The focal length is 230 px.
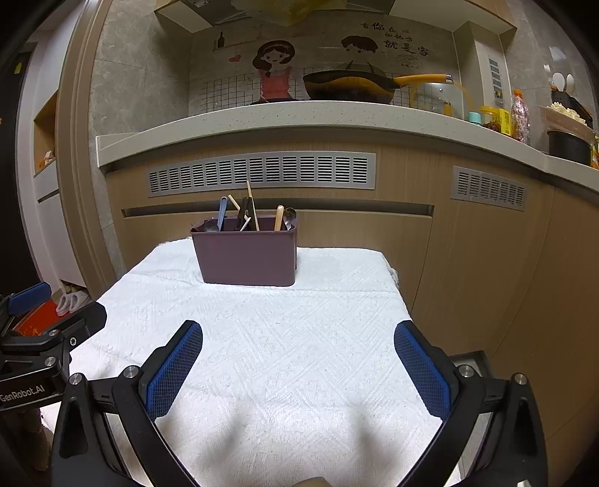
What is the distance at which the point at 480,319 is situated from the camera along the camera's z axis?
22.80 inches

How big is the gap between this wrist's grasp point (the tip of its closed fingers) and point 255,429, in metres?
0.15

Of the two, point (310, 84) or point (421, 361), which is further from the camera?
point (310, 84)

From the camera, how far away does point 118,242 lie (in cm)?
61.6

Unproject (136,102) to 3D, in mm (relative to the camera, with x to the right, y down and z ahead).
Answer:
(-611, -570, 564)

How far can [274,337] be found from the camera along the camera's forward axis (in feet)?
0.97

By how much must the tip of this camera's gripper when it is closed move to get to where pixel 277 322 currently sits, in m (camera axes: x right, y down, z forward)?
(-0.030, 0.063, 0.194)

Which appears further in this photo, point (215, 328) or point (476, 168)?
point (476, 168)

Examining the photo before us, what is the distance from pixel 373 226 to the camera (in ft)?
1.65

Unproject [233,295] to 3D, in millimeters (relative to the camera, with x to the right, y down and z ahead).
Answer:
(-111, 71, 382)

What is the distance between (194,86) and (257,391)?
128.8 cm

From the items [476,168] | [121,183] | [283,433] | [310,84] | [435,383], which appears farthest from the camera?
[310,84]

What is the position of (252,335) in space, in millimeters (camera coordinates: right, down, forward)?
(-63, 112, 299)

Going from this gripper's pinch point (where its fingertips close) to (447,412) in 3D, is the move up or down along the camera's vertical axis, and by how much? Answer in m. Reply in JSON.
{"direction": "down", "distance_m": 0.017}

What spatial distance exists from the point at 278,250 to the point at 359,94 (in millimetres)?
535

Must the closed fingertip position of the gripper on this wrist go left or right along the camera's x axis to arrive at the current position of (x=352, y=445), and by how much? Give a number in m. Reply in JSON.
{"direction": "right", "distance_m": 0.050}

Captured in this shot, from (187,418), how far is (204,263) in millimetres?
276

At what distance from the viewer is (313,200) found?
1.660 ft

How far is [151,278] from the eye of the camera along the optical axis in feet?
1.39

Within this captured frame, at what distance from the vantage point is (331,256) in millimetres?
502

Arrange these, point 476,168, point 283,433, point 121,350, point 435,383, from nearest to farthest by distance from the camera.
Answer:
point 435,383 < point 283,433 < point 121,350 < point 476,168

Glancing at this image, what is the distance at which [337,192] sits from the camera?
19.02 inches

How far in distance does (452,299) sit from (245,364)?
0.60m

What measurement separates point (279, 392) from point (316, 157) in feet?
1.42

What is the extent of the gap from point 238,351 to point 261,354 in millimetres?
32

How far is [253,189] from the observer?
0.50m

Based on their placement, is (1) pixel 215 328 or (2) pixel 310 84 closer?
(1) pixel 215 328
